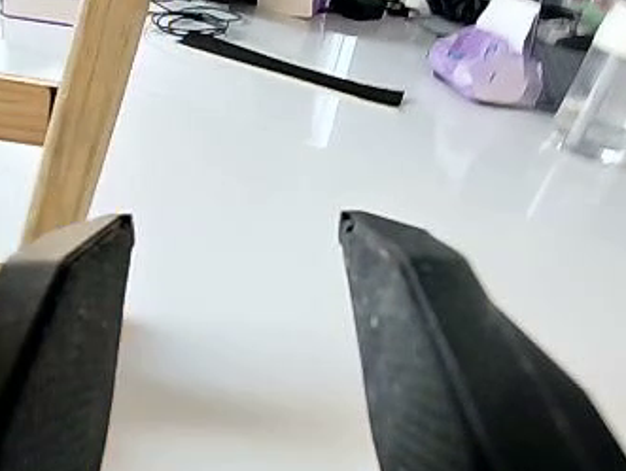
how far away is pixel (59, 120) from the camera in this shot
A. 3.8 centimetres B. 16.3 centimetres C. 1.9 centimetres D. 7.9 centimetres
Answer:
B
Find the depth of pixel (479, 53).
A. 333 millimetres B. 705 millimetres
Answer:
B
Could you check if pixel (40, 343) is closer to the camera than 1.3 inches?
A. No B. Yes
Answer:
A
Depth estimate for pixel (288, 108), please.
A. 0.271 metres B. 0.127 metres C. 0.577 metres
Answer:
C
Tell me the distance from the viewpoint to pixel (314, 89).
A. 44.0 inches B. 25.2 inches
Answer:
B
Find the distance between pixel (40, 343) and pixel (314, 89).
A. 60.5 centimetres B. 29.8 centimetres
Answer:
A
